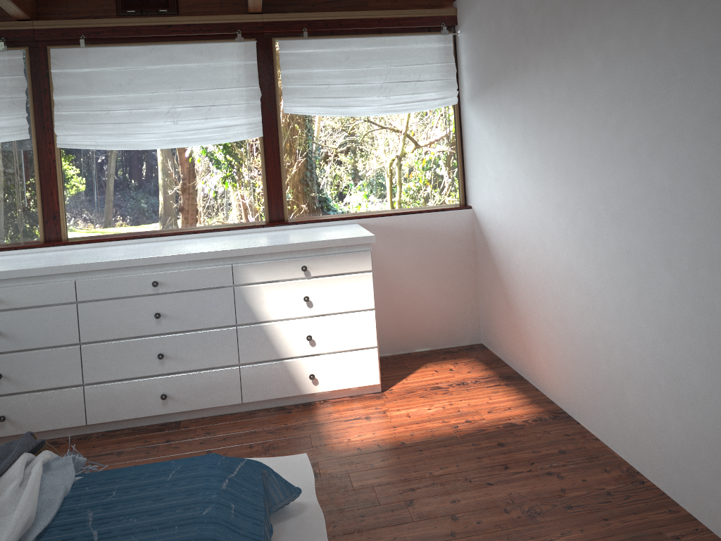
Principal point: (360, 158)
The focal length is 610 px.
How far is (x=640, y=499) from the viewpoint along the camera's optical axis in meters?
2.28

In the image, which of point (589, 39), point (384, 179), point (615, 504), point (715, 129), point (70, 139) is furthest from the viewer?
point (384, 179)

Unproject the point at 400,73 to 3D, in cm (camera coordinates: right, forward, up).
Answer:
(27, 405, 56)

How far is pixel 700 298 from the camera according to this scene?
2.05 meters

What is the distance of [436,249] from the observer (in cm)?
405

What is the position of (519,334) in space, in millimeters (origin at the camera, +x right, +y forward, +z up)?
(908, 3500, -1002)

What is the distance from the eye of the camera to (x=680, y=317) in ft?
7.05

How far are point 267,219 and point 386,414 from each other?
1.43 m

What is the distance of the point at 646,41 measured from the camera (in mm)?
2222

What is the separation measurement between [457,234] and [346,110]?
110 cm

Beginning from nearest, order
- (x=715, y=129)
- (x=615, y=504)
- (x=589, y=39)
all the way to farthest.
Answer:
(x=715, y=129) → (x=615, y=504) → (x=589, y=39)

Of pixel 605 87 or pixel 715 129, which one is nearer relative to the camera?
pixel 715 129

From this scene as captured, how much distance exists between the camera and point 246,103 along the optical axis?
3.86 m

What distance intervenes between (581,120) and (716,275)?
3.01 ft

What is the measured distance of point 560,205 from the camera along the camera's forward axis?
2928 millimetres

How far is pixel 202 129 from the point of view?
12.5ft

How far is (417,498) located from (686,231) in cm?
142

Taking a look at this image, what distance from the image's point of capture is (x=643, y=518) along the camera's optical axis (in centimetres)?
217

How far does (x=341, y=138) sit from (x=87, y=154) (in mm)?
1580

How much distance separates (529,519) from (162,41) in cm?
320

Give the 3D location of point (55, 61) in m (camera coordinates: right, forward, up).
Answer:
(-1.82, 3.67, 0.58)

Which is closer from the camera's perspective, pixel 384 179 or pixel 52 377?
pixel 52 377
